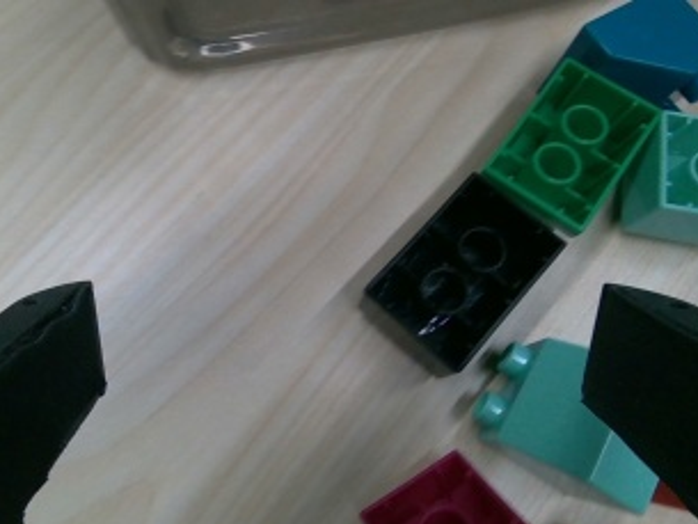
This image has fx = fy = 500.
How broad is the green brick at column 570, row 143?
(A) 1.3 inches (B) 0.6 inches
A
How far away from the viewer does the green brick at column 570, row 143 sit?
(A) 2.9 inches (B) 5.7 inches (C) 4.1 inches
B
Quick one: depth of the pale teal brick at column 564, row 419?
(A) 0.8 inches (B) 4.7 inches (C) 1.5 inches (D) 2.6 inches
B
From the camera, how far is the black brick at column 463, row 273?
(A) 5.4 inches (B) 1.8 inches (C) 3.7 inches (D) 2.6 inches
A
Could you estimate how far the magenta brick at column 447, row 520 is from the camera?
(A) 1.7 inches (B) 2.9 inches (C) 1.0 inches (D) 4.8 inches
D
